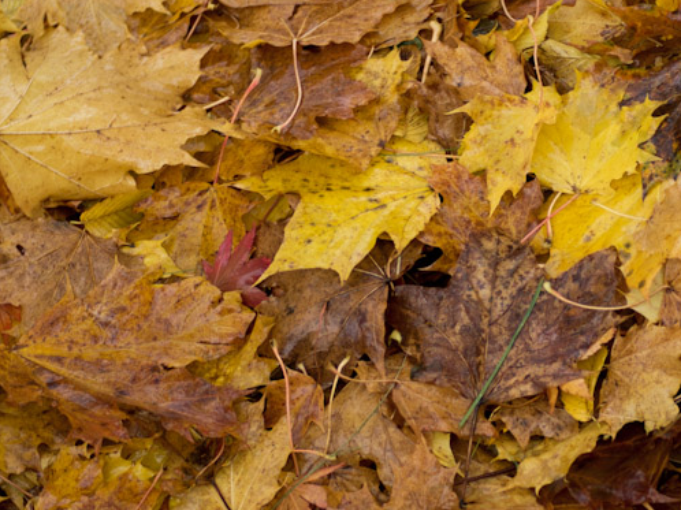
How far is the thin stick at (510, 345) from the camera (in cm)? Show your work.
Opposite edges: (544, 282), (461, 427)
True size: about 8.5 cm
Size in the image = sqrt((544 - 461)^2 + (427 - 282)^2) = 167 px
Focal length: about 2220 px
Depth = focal length * true size / size in the image = 2220 * 8.5 / 167 = 113.0 cm
